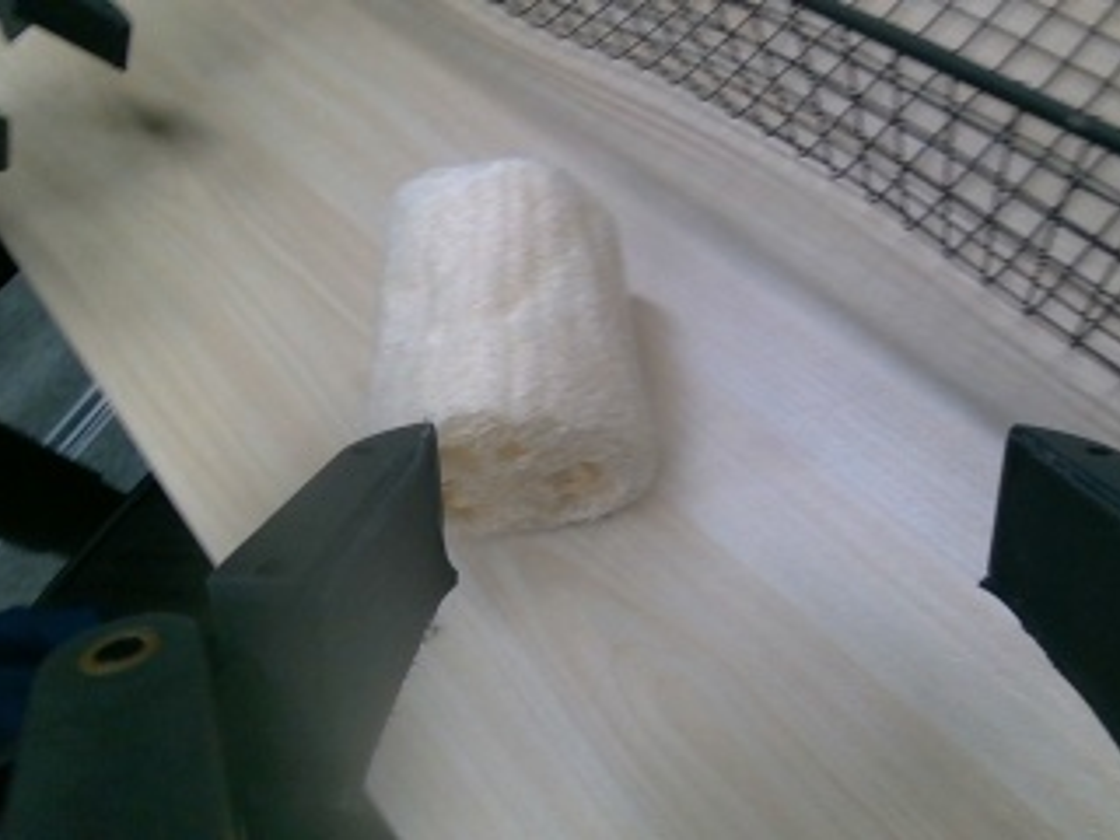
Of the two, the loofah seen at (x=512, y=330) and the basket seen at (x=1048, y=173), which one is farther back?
basket
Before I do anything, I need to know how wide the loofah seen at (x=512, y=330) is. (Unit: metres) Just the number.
0.060
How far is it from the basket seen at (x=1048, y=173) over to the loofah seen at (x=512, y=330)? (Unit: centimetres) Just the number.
14.5
